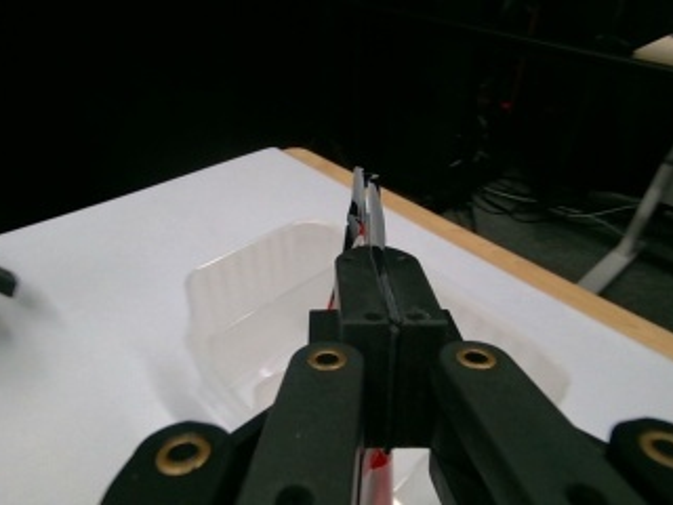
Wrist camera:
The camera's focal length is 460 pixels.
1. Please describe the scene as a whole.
A black robotic gripper with brass-coloured fittings extends over a translucent plastic container, with a thin item with silvery and red parts visible at its jaws. The container rests on a pale table, and cables and a metal leg can be seen in the dim area beyond.
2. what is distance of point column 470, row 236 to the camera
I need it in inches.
22.3
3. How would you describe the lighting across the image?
The foreground is brightly lit, whereas the background is very dark.
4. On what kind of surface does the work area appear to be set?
It is set on a white tabletop with a wood-coloured edge.
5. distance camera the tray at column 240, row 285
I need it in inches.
14.2
